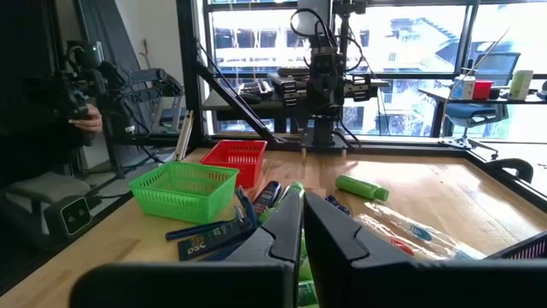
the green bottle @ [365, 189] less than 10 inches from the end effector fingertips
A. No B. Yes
A
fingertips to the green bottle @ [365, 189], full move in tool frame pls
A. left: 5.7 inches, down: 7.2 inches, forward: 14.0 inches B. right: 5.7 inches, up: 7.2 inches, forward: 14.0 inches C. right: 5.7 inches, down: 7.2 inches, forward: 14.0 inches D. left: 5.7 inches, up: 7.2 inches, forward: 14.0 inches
C
